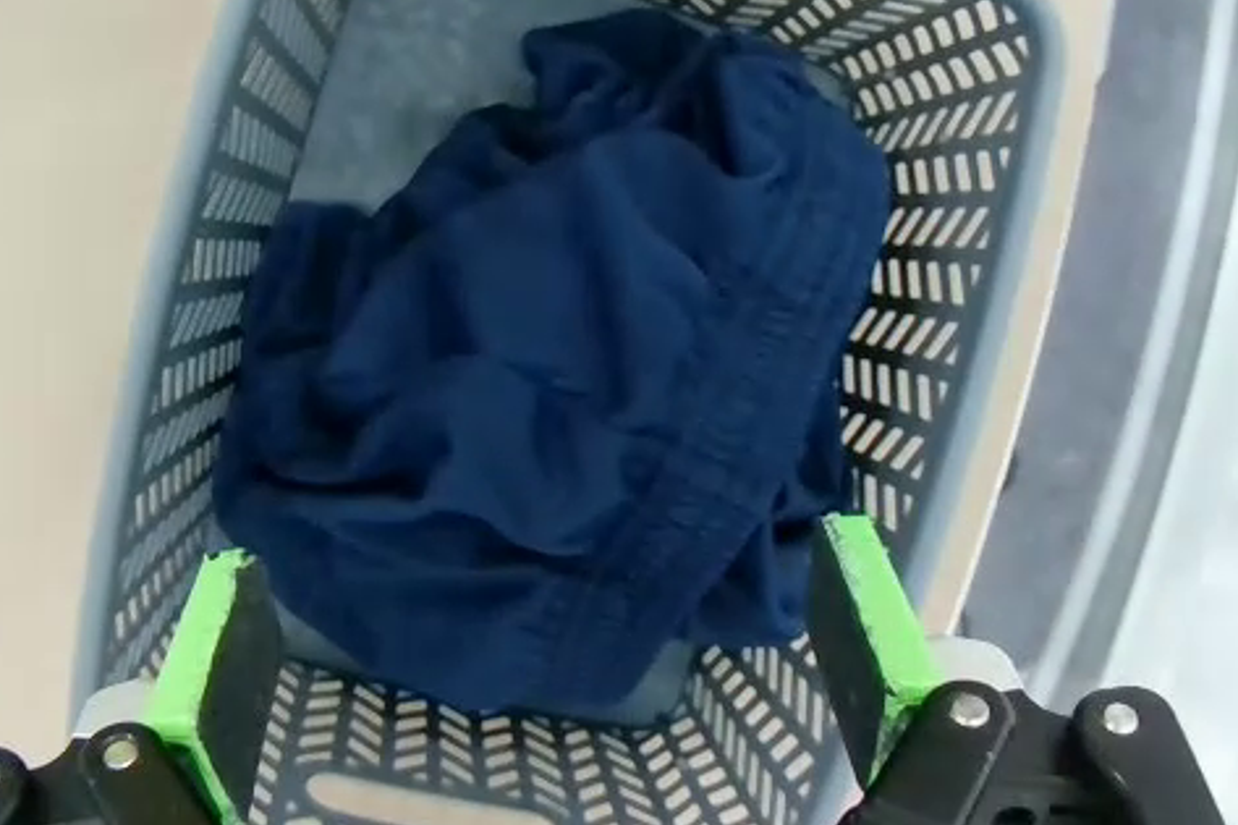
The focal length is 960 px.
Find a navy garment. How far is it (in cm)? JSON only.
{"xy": [527, 454], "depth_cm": 22.5}
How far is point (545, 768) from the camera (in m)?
0.325
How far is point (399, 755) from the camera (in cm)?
30.4
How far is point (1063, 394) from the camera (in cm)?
140.8
